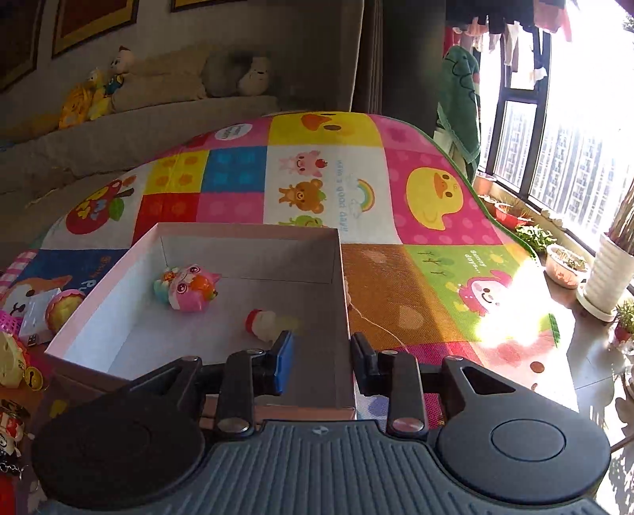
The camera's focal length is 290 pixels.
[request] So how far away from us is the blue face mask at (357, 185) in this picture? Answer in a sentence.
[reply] I'd need a view that shows the blue face mask, and this one doesn't.
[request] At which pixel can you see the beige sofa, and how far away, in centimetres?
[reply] (158, 126), 98.9 cm
